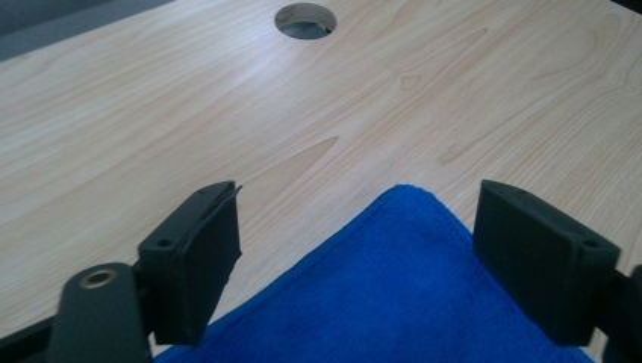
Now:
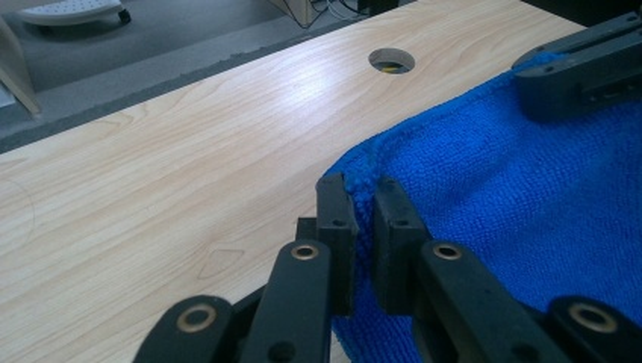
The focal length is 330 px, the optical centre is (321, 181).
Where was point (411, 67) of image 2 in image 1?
[331, 28]
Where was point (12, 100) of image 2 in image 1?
out of view
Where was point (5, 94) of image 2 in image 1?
out of view
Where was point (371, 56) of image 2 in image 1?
[280, 15]
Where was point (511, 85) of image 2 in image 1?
moved
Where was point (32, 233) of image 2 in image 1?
out of view
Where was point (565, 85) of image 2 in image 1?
moved
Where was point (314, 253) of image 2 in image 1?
on the gripper
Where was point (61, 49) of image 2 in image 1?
out of view
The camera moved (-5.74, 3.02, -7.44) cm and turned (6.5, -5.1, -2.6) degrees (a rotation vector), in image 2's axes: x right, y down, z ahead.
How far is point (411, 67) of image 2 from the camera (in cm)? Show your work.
Same point in image 1: (331, 28)
Lens distortion: small
Corrected for the turn = (331, 28) rotated by (-6.5, 5.1, 2.6) degrees = (365, 72)
Parallax in x = 365 - 411 = -46 px
Pixels from centre = 365 - 321 = 44 px
Depth = (focal length * move right - pixels from centre * move ahead) / parallax = (330 * (-5.74) - 44 * (-7.44)) / (-46) = (-1894.2 - (-327.36)) / (-46) = -1566.84 / (-46) = 34.1 cm
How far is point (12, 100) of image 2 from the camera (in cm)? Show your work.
Same point in image 1: out of view, so can't triangulate
Depth: about 106.7 cm
